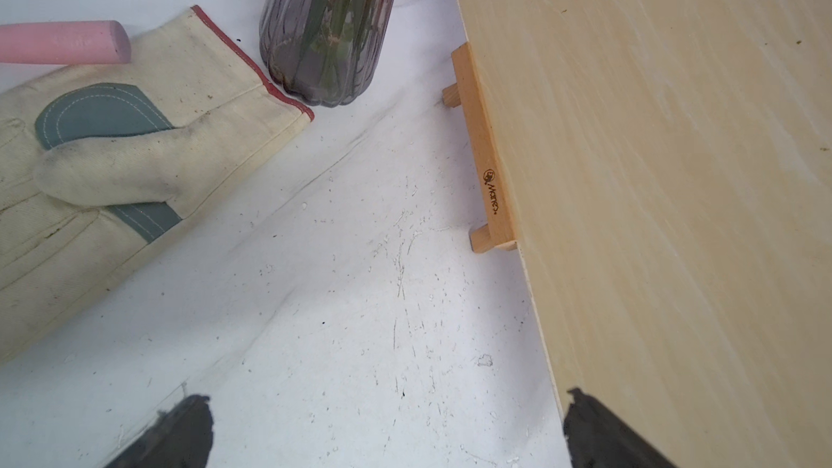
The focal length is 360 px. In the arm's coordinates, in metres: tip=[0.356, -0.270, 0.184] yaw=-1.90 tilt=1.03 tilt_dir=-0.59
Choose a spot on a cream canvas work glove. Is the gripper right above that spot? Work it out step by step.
Cream canvas work glove: pixel (46, 184)
Where the gripper would land: (295, 422)
Error right in the picture: about -0.160 m
Error up in the picture: about 0.111 m
Picture right, in the arm's axes = (cos(yaw), sin(yaw)) = (cos(-1.90), sin(-1.90)) = (-0.323, -0.946)
Picture up, in the arm's axes = (-sin(yaw), cos(yaw)) = (0.946, -0.323)
Move = error right * picture right + error up * picture up = -0.160 * (-0.323, -0.946) + 0.111 * (0.946, -0.323) = (0.157, 0.116) m
Goal = tip + move = (0.356, -0.270) + (0.157, 0.116) = (0.513, -0.154) m
Distance to move = sqrt(0.157^2 + 0.116^2) = 0.195 m
Lined up (within 0.02 m)? 0.195 >= 0.02, so no
